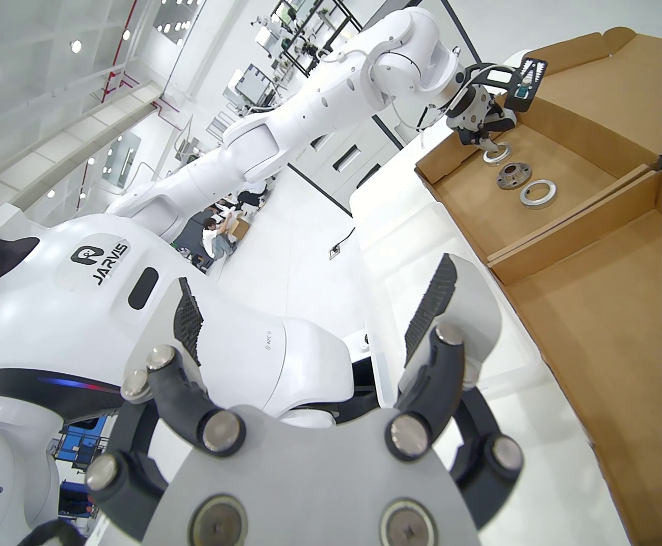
How much distance separates the camera from the spot at pixel (137, 49)? Roughly is fine. Tell me briefly.
=> Roughly 4560 mm.
How much distance separates the camera from the spot at pixel (304, 348)? Roughly is fine. Tell me briefly.
=> Roughly 495 mm.
How much distance separates the camera from the spot at pixel (311, 302)? Roughly is fine. Tell me briefly.
=> Roughly 2134 mm.
How much distance separates the camera from the spot at pixel (541, 213)? Roughly is fine. Tell me briefly.
=> Roughly 371 mm.
How much distance separates the camera from the spot at pixel (100, 220)? Roughly is fine. Tell me briefly.
=> Roughly 363 mm.
